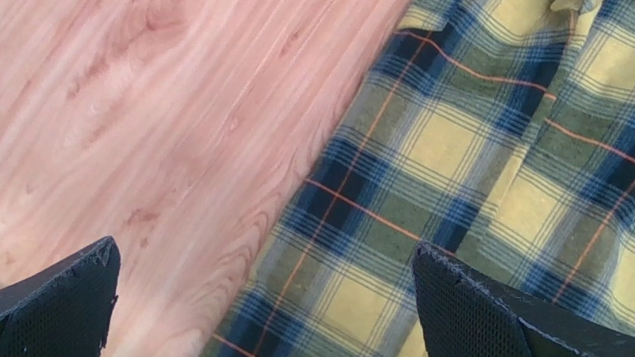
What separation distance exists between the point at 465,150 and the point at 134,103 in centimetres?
26.1

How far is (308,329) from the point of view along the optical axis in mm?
365

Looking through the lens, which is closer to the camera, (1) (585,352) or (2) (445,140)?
(1) (585,352)

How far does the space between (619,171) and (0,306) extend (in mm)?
403

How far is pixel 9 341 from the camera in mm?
81

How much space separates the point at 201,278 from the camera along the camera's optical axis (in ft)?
1.246

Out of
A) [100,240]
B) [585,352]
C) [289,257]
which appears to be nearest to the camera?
[585,352]

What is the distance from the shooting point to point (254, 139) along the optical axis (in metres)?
0.398

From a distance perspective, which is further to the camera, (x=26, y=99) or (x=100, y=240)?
(x=26, y=99)

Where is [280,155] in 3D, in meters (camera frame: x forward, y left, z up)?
(0.397, 0.030, 0.017)

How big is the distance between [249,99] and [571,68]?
248 mm

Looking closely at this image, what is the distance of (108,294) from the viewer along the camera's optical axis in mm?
134

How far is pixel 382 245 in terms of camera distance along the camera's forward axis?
37.8 centimetres

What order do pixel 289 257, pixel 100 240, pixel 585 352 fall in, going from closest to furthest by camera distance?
1. pixel 585 352
2. pixel 100 240
3. pixel 289 257

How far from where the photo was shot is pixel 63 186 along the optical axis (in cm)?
38.8

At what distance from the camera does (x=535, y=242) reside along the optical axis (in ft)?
1.283

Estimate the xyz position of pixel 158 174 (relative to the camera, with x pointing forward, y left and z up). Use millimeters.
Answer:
(392, 127, 3)

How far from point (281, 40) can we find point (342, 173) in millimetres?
123

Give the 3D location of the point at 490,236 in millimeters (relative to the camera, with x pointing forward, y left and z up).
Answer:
(390, -127, -44)

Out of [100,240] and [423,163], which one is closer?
[100,240]

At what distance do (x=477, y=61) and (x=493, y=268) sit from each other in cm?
15.7

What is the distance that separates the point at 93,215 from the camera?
0.385m

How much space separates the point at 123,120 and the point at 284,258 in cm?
17.2
